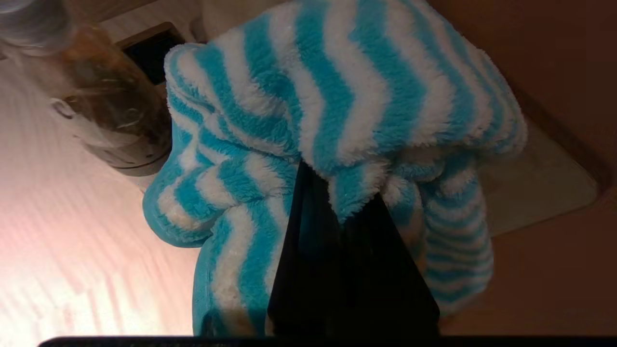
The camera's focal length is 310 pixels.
| range to the spot at (x=533, y=16) | 200 millimeters |
| the spot at (x=156, y=301) distance from lens | 309 millimeters |
| the spot at (x=17, y=179) distance from lens | 353 millimeters |
| the spot at (x=508, y=209) or the spot at (x=49, y=72) farther away | the spot at (x=508, y=209) |
| sensor-to-spot at (x=225, y=144) distance | 116 millimeters |
| the spot at (x=73, y=40) range from camera | 167 millimeters |
